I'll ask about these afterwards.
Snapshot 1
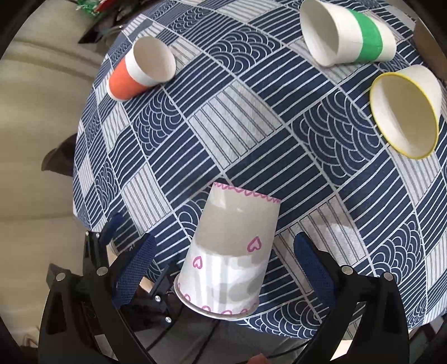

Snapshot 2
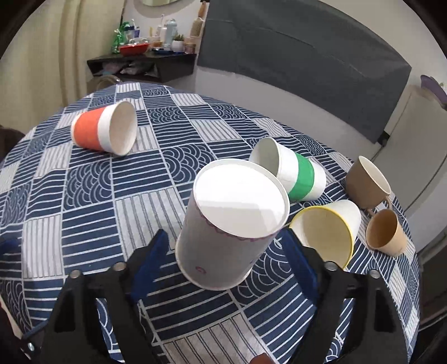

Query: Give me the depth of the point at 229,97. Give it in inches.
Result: 35.6 inches.
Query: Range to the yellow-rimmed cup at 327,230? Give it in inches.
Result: 5.5 inches.
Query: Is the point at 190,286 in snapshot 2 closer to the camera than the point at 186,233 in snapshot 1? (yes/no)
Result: Yes.
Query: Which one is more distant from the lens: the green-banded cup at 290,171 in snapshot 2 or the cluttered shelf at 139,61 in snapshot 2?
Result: The cluttered shelf.
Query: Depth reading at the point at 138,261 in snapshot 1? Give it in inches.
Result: 3.4 inches.
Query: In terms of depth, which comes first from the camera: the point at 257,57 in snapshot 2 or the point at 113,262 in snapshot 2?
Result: The point at 113,262 in snapshot 2.
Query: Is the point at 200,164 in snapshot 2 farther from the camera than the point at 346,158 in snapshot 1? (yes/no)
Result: Yes.
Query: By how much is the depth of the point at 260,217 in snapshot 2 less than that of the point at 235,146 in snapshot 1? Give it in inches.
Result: 3.2 inches.
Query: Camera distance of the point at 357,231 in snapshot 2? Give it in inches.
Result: 5.8 inches.
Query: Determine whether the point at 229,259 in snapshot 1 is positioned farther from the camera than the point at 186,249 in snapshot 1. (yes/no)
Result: No.
